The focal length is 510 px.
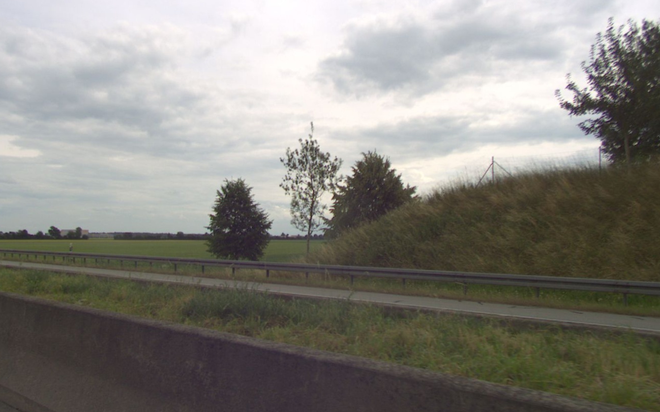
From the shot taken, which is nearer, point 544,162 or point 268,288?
point 268,288

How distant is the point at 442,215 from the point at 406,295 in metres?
7.98

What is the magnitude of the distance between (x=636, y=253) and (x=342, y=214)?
1993 centimetres

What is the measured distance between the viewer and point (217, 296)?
13708 mm

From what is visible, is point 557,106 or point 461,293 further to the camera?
point 557,106

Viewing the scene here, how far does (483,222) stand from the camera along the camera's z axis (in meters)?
22.3

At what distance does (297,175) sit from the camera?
2835 centimetres

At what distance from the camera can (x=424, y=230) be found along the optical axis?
22371 millimetres

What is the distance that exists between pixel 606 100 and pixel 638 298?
906 cm

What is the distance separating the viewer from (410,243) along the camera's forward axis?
22.1 m

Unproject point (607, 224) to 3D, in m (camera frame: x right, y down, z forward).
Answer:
(9.90, 0.67, 19.79)

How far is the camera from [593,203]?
68.2 ft

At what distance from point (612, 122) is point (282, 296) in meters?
15.6

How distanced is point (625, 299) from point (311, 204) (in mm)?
17927

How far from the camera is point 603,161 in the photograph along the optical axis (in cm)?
2303

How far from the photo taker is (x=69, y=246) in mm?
29237

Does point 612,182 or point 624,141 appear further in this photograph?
point 624,141

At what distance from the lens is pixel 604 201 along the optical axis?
21.0m

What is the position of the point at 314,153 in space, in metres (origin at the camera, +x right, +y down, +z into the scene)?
(-0.90, -2.77, 28.02)

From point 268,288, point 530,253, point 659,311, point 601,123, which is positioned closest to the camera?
point 659,311

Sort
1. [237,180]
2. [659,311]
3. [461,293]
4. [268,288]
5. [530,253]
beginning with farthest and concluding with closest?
[237,180]
[530,253]
[268,288]
[461,293]
[659,311]

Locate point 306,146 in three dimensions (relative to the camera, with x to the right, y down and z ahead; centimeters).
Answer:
(-135, -325, 2876)

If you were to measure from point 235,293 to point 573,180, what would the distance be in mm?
15450
